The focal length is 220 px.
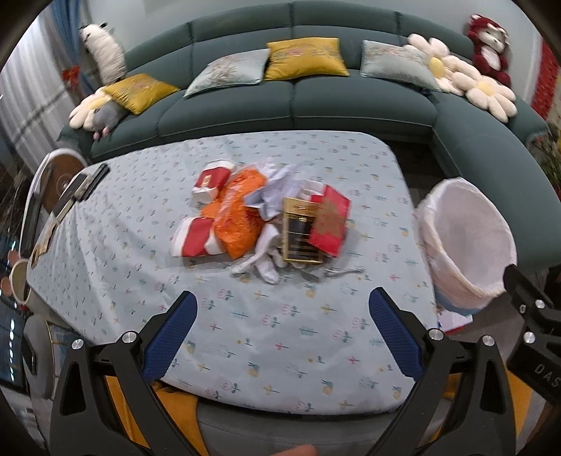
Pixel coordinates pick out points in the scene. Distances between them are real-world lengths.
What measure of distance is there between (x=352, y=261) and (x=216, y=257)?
215 millimetres

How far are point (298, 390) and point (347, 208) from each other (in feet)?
0.874

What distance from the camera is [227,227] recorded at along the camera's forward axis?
0.317m

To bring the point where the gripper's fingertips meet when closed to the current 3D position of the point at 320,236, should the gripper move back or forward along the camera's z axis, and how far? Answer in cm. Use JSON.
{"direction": "forward", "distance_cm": 15.7}

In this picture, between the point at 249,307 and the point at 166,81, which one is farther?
the point at 166,81

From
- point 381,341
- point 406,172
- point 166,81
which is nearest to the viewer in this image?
point 381,341

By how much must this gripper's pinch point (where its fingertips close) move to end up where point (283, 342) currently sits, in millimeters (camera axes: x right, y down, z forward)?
(4, 115, 126)

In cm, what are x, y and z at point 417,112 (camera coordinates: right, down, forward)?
(62.0, -52.7, 73.7)

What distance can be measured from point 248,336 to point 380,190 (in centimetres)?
34.5

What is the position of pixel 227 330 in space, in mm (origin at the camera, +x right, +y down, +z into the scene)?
(-75, 143, 272)

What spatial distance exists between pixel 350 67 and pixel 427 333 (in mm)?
1435

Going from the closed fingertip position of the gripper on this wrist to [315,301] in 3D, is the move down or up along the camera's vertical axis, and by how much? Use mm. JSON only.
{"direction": "down", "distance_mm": 66}

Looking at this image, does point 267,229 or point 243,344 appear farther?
point 267,229

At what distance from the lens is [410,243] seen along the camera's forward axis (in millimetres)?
313

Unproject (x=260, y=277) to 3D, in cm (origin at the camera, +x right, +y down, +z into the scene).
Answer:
(-3.0, 7.3, 31.5)

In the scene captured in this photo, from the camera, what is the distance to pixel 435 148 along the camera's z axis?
2.611ft

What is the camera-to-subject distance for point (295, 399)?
209mm

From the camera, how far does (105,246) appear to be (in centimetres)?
38.3

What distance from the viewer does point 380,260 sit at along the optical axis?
30.6cm

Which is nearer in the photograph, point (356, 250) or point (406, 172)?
point (356, 250)

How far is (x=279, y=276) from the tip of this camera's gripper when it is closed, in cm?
18.4

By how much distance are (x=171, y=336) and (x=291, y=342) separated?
21.1cm

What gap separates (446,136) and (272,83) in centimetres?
84.6

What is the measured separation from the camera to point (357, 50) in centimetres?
92.5

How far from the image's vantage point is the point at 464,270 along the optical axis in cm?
40.2

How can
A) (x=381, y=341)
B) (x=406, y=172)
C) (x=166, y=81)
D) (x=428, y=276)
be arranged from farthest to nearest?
1. (x=166, y=81)
2. (x=406, y=172)
3. (x=428, y=276)
4. (x=381, y=341)

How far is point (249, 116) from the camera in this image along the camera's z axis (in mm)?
868
